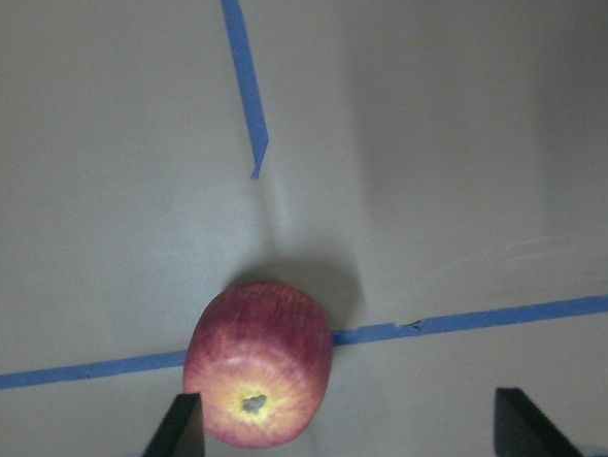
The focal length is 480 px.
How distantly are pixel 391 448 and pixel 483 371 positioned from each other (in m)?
0.07

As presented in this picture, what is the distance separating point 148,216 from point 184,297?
0.169 ft

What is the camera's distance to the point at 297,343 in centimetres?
23.2

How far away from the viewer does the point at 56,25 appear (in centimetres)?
25.3

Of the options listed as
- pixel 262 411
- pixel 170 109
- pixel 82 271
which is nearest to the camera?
pixel 262 411

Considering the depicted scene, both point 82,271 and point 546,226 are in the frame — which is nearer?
point 546,226

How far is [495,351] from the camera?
0.27m

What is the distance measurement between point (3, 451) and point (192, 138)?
0.26 m

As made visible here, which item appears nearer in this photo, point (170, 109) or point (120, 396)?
point (170, 109)

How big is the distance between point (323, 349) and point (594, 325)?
0.15 meters

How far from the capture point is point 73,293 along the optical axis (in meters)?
0.29

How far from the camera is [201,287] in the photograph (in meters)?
0.28

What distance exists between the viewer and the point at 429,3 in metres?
0.23

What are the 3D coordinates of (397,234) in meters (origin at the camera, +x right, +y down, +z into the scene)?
(0.050, 0.003, 0.258)

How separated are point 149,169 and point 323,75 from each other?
0.351 ft

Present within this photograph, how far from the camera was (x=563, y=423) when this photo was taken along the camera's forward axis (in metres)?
0.27

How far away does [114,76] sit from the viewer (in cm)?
25.6

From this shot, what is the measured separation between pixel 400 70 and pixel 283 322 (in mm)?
137

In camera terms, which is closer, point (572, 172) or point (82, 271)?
point (572, 172)

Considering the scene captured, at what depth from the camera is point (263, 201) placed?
0.26 m

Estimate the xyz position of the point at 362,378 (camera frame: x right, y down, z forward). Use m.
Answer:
(0.034, 0.088, 0.281)

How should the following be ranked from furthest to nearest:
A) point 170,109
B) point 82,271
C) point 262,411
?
point 82,271 > point 170,109 > point 262,411

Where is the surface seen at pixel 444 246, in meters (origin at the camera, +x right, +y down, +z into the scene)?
(0.076, 0.009, 0.257)
